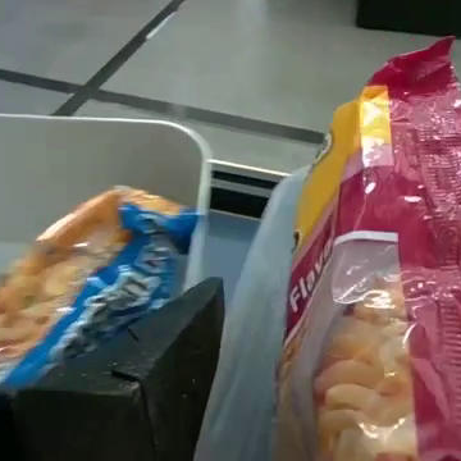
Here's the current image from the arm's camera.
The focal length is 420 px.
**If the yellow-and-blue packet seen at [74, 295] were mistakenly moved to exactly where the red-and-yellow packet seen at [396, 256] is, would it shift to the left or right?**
Right

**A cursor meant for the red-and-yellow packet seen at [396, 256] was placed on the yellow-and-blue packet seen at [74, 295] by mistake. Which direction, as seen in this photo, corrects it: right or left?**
Right

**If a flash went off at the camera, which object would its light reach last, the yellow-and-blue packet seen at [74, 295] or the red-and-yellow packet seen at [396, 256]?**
The yellow-and-blue packet

